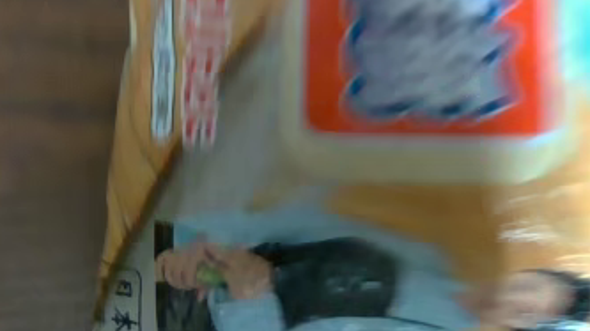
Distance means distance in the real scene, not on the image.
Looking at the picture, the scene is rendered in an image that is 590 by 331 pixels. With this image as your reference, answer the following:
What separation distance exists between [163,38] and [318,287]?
0.05m

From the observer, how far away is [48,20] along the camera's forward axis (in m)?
0.13

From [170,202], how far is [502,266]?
58 millimetres

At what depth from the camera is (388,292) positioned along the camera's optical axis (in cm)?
9.6

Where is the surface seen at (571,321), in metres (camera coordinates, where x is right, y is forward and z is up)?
(0.050, 0.098, -0.028)

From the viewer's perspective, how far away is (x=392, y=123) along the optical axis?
0.304ft

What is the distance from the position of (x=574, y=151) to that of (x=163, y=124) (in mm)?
71

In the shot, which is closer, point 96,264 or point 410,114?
point 410,114

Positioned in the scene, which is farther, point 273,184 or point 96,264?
point 96,264

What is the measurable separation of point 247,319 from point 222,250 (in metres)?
0.01

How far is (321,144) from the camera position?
0.307 feet

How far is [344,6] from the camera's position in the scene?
9.3cm

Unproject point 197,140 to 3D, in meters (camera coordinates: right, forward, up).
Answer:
(-0.016, 0.100, 0.004)

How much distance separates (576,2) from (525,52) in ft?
0.04

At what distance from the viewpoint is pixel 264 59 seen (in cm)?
9.5

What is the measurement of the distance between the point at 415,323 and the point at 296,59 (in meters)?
0.05

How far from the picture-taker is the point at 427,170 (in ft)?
0.31

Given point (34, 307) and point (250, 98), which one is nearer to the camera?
point (250, 98)

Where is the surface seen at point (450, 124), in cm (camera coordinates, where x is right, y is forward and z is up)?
(2.6, 9.2, 0.7)

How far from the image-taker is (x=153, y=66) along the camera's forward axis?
10.3 centimetres

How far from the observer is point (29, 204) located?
0.431 ft
